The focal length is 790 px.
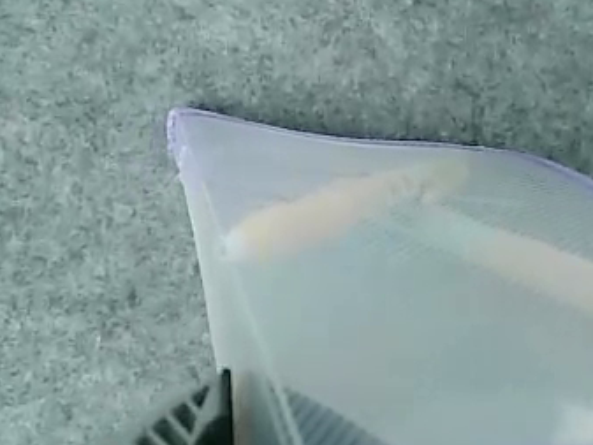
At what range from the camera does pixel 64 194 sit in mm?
265

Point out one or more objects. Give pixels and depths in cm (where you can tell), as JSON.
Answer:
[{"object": "pale slim stick", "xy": [338, 206], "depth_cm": 24.3}, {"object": "pouch", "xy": [493, 354]}]

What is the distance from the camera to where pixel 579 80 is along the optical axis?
0.29m

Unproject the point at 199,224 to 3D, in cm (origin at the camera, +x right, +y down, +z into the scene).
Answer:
(-3.1, 0.1, 25.8)

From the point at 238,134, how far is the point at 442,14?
8.6cm

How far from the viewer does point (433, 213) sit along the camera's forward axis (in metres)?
0.25

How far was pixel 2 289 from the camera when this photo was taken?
0.853 feet

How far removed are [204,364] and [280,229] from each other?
6.2cm

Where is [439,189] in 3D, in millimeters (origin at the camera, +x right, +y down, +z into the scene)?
(46, -11, 255)

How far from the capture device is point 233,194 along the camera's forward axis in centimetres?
24.3

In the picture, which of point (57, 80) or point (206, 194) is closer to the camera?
point (206, 194)

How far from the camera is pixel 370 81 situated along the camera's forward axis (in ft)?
0.92

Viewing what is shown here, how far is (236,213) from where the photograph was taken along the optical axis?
0.777 ft

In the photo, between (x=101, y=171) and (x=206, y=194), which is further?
(x=101, y=171)

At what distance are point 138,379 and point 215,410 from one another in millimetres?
146

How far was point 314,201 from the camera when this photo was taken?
0.24m

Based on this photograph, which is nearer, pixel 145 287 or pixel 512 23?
pixel 145 287

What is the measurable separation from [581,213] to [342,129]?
8.5cm
